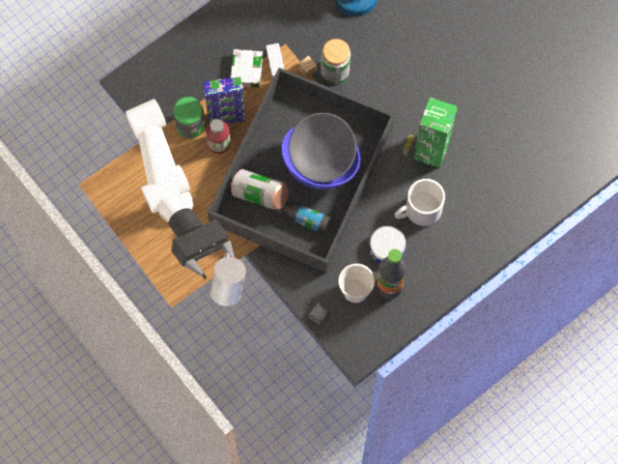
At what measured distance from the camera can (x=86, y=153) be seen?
5.100m

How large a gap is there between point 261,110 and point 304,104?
129 millimetres

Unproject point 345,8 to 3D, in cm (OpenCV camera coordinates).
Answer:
(8.8, -54.3, 418.4)

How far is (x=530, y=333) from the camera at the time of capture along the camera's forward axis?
178.56 inches

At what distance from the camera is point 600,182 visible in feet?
13.371

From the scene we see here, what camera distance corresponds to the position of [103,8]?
5254 mm

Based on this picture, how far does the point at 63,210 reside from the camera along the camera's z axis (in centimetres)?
504.1

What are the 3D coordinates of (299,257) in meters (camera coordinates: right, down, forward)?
(-0.021, 0.059, 3.978)

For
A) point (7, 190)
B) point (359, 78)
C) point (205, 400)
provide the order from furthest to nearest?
point (359, 78) > point (7, 190) > point (205, 400)

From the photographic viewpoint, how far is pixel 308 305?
3.972 meters

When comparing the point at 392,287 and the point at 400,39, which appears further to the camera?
the point at 400,39

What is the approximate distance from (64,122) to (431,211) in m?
1.513

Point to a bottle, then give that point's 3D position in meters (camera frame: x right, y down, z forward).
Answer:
[305, 217], at (-0.008, -0.035, 3.995)

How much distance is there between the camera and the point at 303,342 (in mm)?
4916

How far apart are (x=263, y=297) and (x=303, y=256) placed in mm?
1016

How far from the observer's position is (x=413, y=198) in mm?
4055

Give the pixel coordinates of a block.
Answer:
[319, 314]

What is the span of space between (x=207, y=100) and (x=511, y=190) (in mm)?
748

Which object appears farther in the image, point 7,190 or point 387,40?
point 387,40
